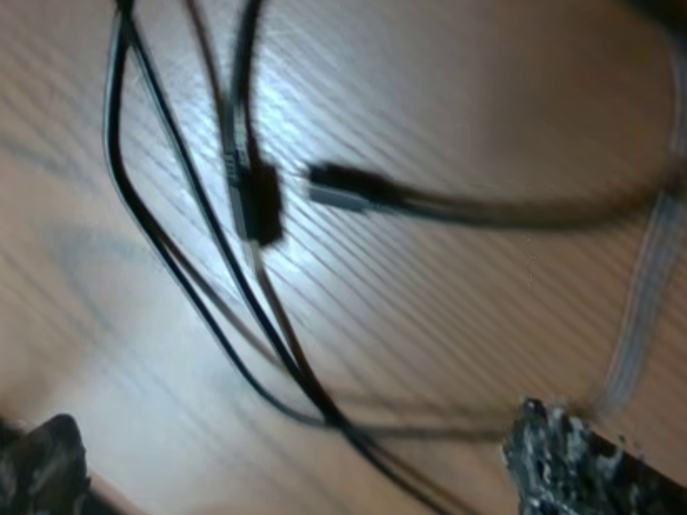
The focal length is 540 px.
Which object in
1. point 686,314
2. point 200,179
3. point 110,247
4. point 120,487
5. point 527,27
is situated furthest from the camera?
point 120,487

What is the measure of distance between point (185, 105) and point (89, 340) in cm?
13.7

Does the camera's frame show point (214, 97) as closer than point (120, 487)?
Yes

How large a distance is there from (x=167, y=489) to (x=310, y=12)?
0.26 metres

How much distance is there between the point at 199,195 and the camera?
0.20m

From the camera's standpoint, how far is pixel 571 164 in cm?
16.1

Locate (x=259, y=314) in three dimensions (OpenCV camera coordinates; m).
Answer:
(-0.034, 0.023, 0.216)

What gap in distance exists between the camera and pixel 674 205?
0.16m

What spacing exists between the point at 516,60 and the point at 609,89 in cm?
2.5

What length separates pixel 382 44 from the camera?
0.520ft

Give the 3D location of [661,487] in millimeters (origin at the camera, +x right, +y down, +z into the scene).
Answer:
(40, 29, 72)

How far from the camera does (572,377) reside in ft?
0.63

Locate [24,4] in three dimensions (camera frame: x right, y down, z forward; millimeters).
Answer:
(-114, -91, 182)

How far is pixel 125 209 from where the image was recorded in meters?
0.21

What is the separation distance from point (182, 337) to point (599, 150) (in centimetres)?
17.4

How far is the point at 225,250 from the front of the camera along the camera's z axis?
0.678ft

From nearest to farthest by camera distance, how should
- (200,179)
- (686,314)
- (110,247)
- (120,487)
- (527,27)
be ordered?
(527,27), (686,314), (200,179), (110,247), (120,487)

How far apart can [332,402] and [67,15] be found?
17.8cm

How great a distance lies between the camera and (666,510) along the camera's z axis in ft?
0.22

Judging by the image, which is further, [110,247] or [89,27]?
[110,247]

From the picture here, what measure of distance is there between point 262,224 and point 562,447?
5.33 inches

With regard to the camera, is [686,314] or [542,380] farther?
[542,380]

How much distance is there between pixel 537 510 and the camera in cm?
8.6
